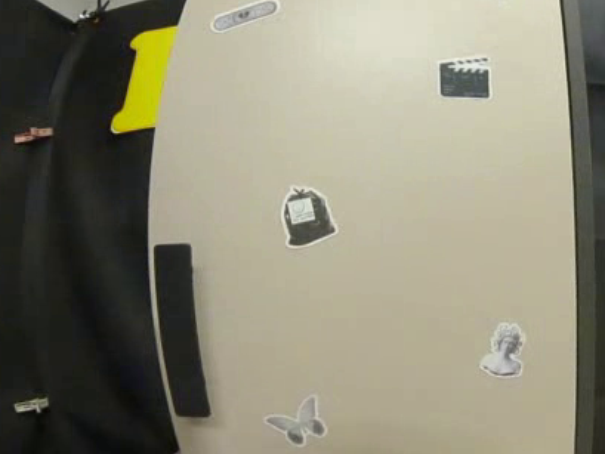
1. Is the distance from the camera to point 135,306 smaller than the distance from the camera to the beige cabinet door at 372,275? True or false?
False.
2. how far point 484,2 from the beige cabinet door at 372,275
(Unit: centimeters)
Estimated: 27.7 centimeters.
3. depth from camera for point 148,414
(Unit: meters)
Point 148,414 sits about 0.981 meters away.
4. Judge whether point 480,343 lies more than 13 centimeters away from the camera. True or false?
True.
